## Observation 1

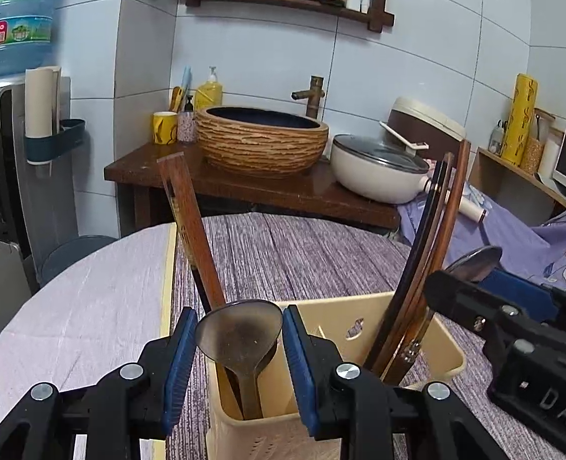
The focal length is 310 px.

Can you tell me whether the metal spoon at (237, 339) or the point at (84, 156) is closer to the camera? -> metal spoon at (237, 339)
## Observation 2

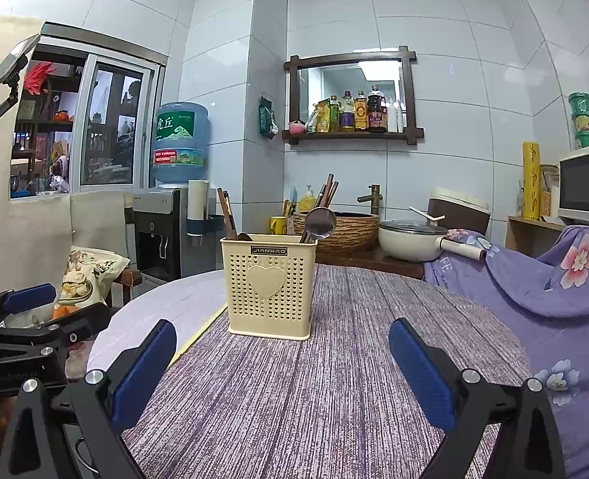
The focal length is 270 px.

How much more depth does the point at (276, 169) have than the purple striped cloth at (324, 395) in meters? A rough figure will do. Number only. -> 1.18
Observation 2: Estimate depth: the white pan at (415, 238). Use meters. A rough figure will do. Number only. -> 0.86
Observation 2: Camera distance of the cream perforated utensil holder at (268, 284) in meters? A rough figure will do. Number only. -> 0.39
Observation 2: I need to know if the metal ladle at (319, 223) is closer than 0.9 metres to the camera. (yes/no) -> yes
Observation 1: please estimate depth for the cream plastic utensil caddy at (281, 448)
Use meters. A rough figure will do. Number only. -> 0.13
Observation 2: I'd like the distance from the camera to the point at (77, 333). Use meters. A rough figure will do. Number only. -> 0.11
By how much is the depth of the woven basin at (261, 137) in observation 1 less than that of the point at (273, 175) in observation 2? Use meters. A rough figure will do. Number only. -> 0.71
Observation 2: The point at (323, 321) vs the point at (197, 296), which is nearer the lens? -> point at (323, 321)
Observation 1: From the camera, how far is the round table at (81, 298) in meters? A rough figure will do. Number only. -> 0.31
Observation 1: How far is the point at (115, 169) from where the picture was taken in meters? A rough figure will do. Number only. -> 0.72
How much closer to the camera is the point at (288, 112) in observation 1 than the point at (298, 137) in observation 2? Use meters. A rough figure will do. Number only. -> 0.31
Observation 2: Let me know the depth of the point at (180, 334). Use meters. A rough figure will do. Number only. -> 0.39
